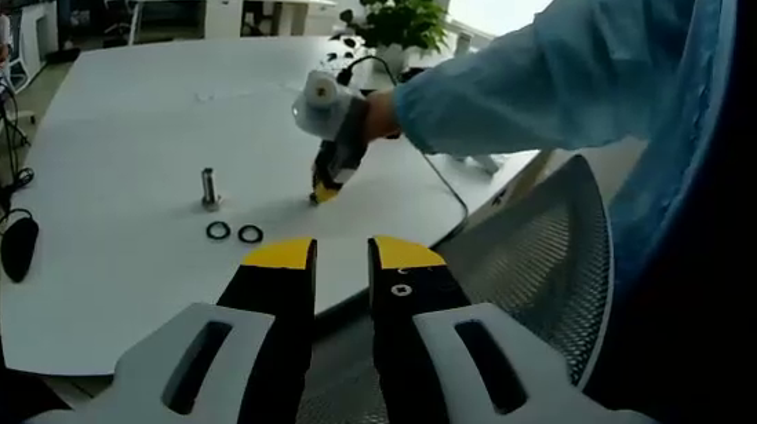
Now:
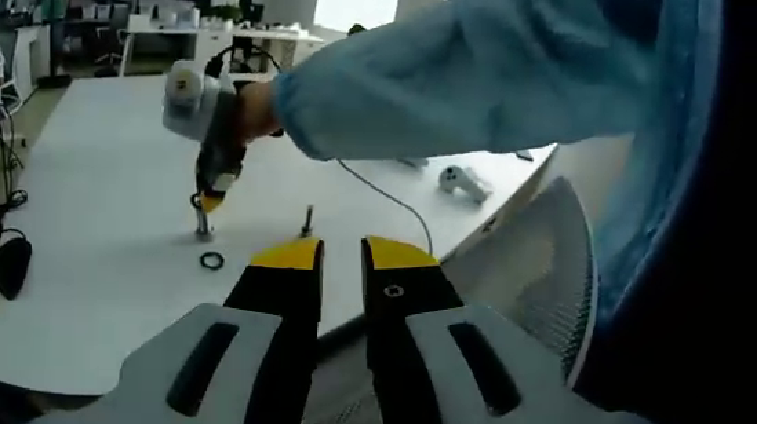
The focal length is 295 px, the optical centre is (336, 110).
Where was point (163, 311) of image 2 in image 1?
[170, 284]
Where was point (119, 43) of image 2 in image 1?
[127, 12]
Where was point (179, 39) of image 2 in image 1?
[189, 5]
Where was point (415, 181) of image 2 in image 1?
hidden
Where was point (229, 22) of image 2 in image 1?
out of view
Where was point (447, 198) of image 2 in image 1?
[459, 167]
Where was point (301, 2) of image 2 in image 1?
out of view
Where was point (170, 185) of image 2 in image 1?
[181, 154]
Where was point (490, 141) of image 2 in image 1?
moved
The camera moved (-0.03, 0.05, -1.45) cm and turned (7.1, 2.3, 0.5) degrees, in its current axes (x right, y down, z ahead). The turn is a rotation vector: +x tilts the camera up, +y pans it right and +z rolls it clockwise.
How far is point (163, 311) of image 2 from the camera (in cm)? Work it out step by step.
Same point in image 1: (170, 284)
Lens distortion: too large to triangulate
Depth: about 24.7 cm
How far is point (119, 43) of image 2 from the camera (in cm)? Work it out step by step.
Same point in image 1: (127, 12)
Lens distortion: too large to triangulate
Depth: about 354.7 cm
